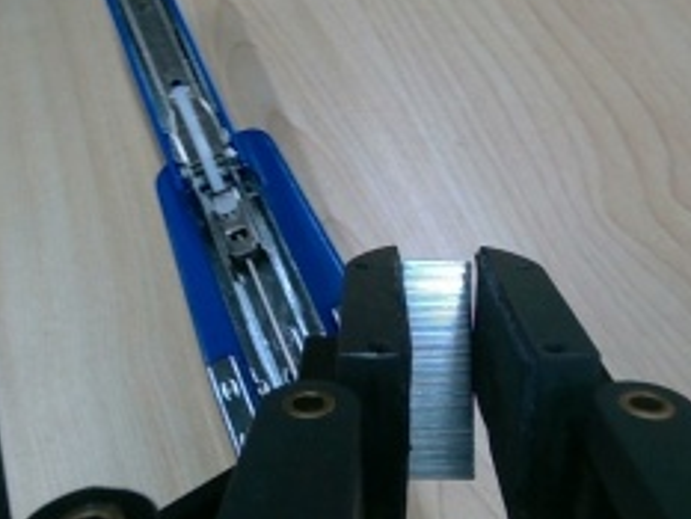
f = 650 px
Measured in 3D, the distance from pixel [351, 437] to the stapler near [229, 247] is 149 millimeters.
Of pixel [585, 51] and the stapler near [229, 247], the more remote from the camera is pixel [585, 51].
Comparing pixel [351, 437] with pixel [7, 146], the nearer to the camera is pixel [351, 437].
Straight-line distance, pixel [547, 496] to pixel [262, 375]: 131 millimeters.
